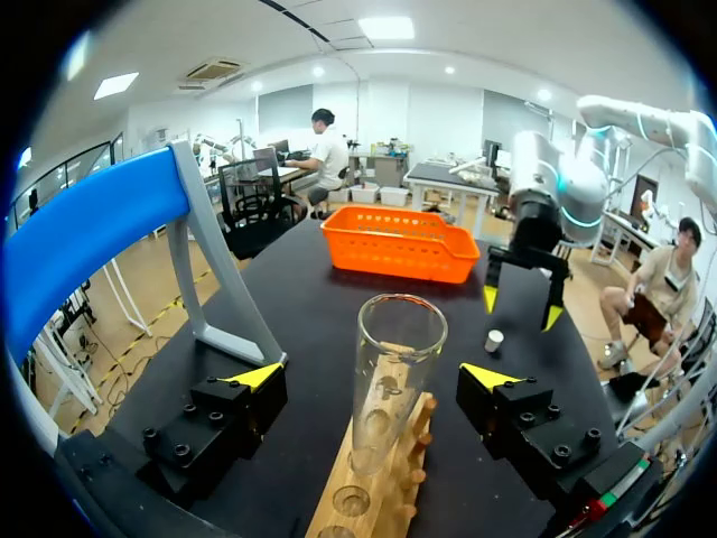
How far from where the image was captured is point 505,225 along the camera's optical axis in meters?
3.140

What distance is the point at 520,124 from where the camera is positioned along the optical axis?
138.26 inches

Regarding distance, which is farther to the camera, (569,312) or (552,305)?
(569,312)

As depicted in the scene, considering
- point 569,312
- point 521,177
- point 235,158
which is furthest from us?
point 235,158

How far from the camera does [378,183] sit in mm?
3615

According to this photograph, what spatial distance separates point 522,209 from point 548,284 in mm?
287

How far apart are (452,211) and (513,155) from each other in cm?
322.9

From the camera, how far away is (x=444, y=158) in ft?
14.178

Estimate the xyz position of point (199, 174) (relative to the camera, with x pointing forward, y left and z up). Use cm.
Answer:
(15.9, 15.3, 9.6)

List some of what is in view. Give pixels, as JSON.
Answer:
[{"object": "upright test tube", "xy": [394, 369]}, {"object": "rack", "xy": [410, 471]}]

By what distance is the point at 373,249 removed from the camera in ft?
1.377

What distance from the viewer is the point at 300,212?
4.863 ft

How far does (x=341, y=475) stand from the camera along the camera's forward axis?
6.24 inches

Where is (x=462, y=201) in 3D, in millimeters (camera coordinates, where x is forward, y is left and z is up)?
(2544, -1088, 927)

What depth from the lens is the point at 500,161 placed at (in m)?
3.929

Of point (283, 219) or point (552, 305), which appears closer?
point (552, 305)

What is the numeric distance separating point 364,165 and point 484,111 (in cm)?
289.6

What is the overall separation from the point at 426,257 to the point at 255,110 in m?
6.716
